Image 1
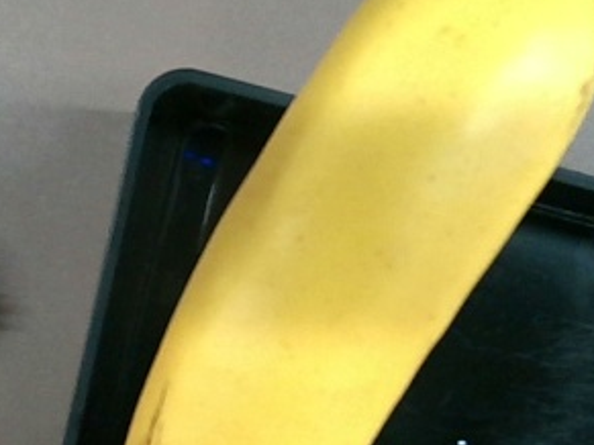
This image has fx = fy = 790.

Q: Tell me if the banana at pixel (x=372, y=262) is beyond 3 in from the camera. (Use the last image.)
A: Yes.
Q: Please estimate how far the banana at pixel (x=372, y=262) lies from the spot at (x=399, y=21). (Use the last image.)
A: Close to 1.2 in.
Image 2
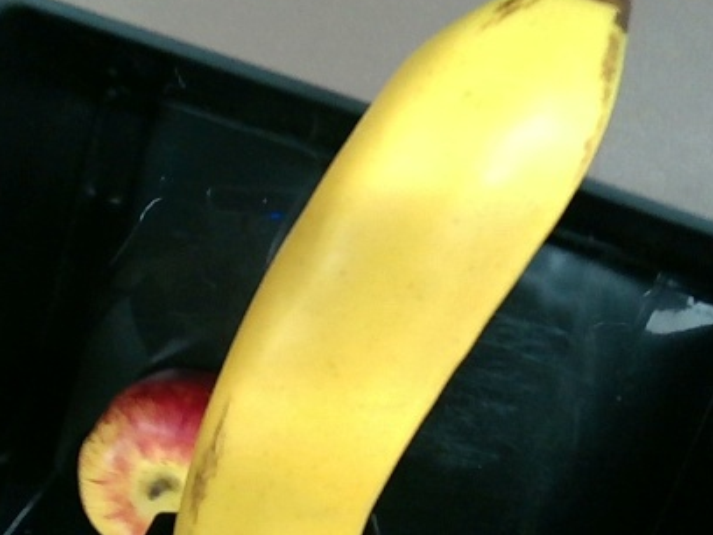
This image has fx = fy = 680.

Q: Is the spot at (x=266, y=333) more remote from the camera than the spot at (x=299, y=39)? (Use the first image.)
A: No.
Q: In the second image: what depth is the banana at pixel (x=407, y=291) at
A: Roughly 4.2 in from the viewpoint.
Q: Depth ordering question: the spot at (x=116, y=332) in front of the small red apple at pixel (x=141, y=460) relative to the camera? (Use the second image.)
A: No.
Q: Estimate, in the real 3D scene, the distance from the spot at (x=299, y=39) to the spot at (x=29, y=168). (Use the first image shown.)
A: About 4.7 in.
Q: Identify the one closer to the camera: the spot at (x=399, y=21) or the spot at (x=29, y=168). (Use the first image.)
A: The spot at (x=399, y=21) is the nearer one.
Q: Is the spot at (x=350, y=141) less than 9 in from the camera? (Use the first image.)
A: Yes.
